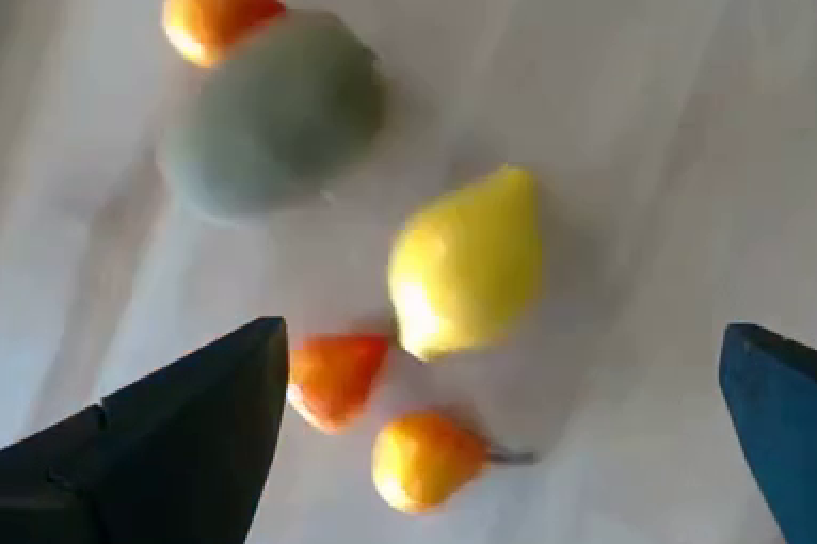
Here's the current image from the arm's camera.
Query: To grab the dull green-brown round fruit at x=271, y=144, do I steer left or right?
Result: left
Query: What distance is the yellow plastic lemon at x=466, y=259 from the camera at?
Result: around 19.7 cm
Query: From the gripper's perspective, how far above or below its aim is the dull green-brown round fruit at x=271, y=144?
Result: 1.6 cm up
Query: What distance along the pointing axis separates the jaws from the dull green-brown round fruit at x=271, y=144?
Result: around 9.2 cm
